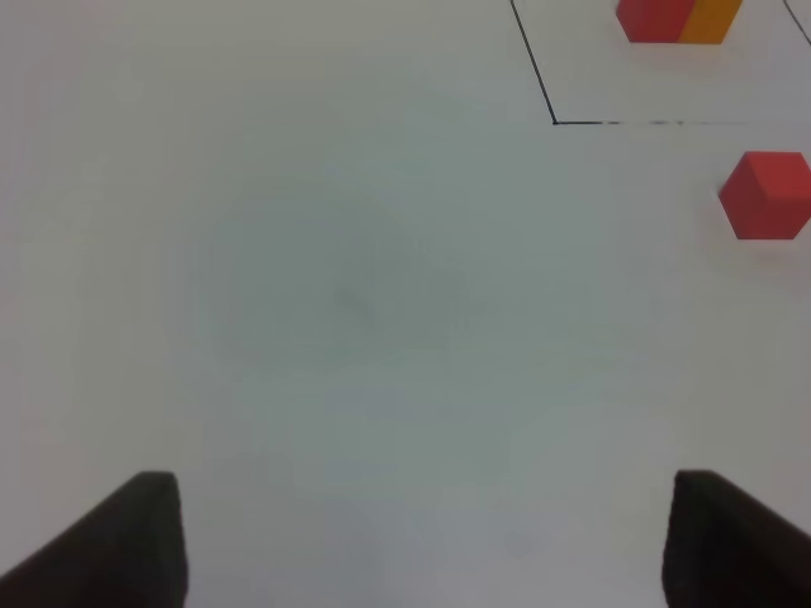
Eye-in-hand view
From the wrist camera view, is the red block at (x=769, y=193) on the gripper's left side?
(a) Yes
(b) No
(b)

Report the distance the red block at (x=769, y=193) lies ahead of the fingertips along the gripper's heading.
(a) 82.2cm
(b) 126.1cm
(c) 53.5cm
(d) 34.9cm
(d)

